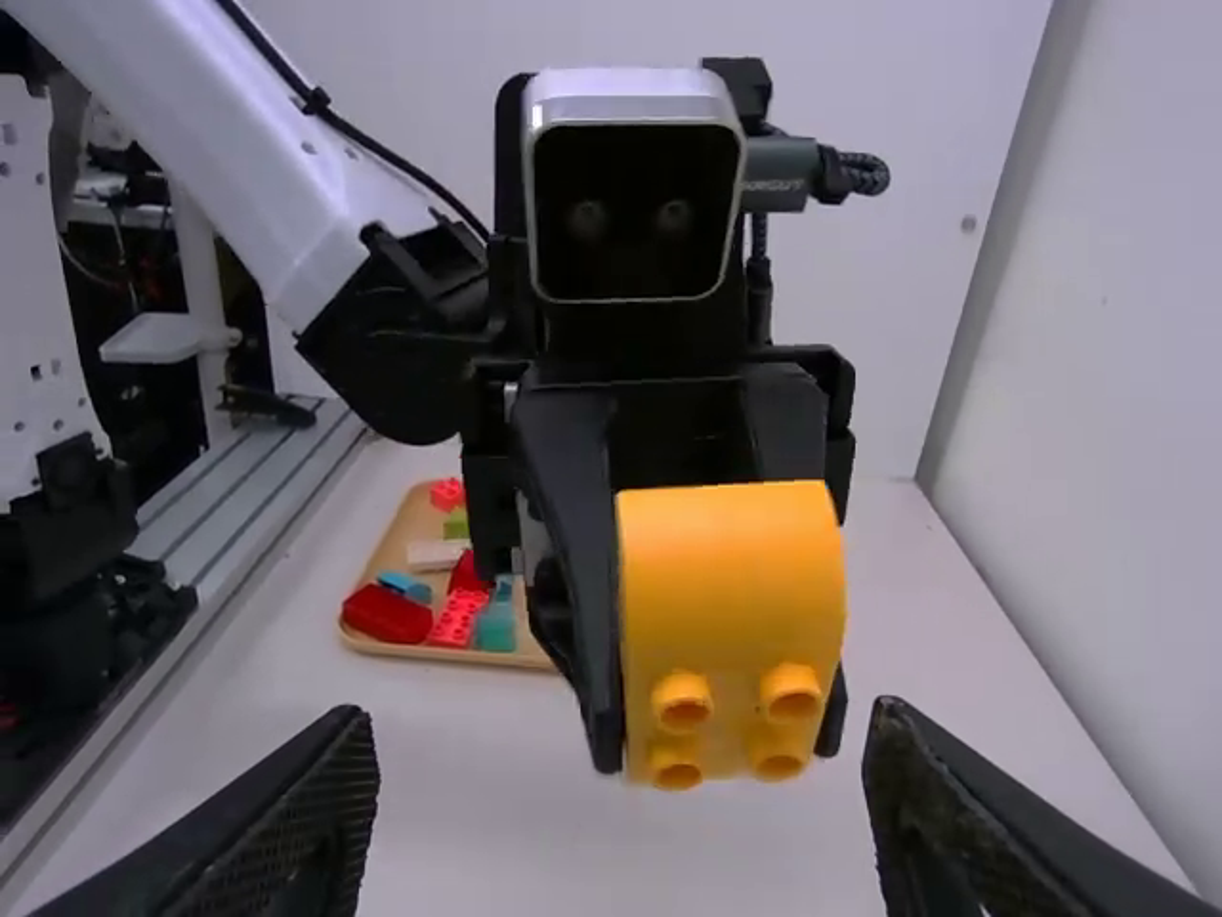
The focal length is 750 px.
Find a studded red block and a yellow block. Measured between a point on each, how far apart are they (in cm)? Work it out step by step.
Studded red block: pixel (379, 612), depth: about 57.3 cm
Yellow block: pixel (732, 568), depth: about 10.5 cm
Gap across the image: about 21.9 cm
Depth gap = 57.3 - 10.5 = 46.8 cm
Distance = sqrt(gap across the image^2 + depth gap^2) = sqrt(21.9^2 + 46.8^2) = 51.7 cm
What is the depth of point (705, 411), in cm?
17.4
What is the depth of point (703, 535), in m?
0.11
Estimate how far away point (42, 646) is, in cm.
41.5
